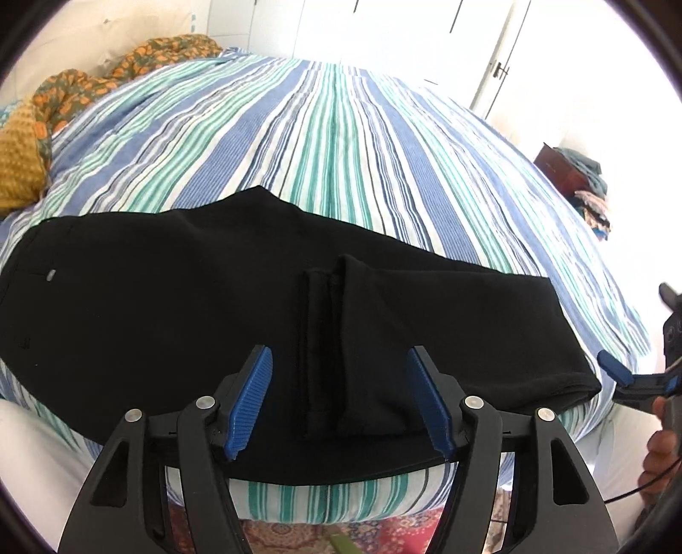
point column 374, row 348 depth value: 177 mm
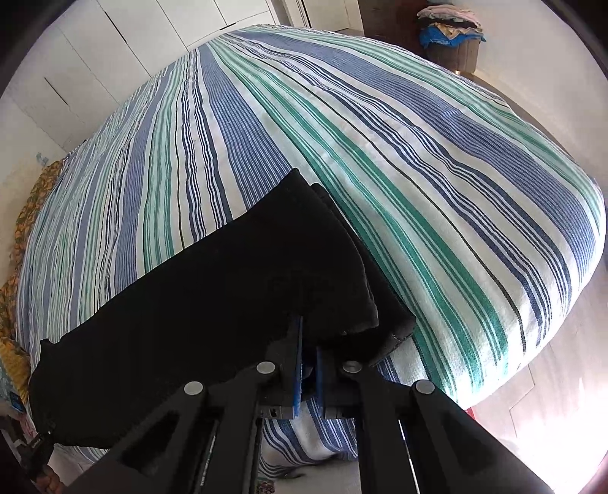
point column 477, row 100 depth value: 170 mm
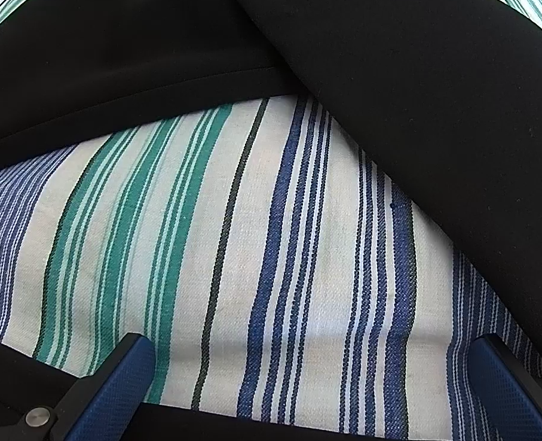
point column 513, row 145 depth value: 101 mm
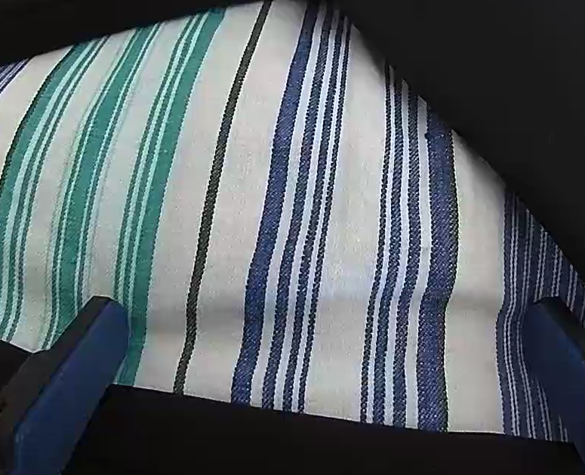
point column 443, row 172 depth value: 105 mm
